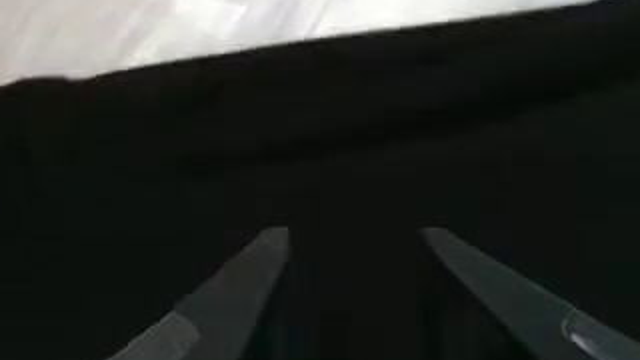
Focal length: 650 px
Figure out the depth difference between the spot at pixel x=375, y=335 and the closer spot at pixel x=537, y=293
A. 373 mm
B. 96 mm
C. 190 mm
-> B. 96 mm
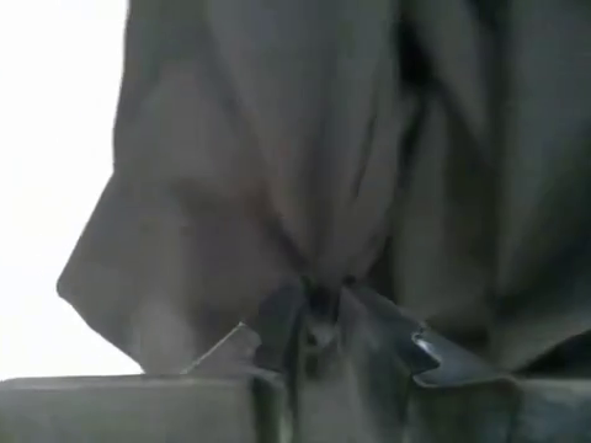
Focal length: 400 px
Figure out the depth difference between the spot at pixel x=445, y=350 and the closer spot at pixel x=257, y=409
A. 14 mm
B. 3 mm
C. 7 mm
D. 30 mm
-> D. 30 mm
